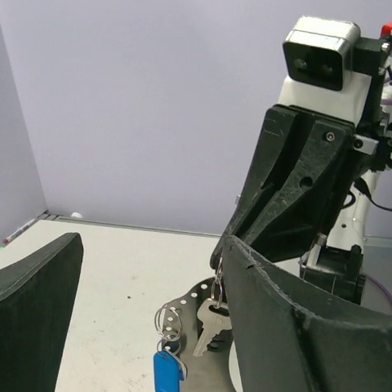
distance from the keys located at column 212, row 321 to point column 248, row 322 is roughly 135 mm
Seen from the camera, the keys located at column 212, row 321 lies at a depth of 229 mm.
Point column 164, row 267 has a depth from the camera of 750 mm.
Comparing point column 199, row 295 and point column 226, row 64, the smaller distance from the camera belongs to point column 199, row 295.
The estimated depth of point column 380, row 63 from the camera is 226 mm.
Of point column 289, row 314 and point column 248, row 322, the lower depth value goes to point column 289, row 314.
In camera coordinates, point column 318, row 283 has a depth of 499 mm.
